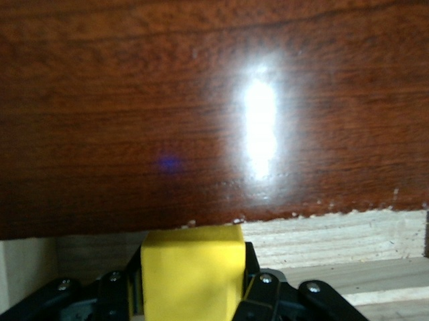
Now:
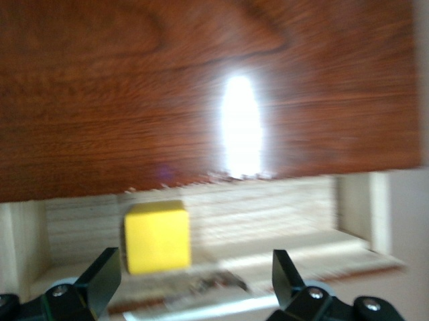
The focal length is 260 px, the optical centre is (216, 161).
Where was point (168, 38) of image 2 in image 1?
out of view
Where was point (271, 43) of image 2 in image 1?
out of view
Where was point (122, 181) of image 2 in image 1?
[172, 209]
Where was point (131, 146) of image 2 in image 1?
[188, 153]
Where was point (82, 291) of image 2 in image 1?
on the gripper
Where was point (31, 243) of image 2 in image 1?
[34, 274]
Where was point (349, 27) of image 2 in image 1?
out of view
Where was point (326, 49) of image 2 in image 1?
out of view
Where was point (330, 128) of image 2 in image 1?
out of view
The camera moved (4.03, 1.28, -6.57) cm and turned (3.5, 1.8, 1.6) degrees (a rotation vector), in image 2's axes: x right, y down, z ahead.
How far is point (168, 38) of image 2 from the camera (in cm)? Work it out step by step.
Same point in image 1: out of view, so can't triangulate
Depth ≈ 17.0 cm
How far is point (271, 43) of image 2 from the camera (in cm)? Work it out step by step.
Same point in image 1: out of view, so can't triangulate
Depth ≈ 18.0 cm
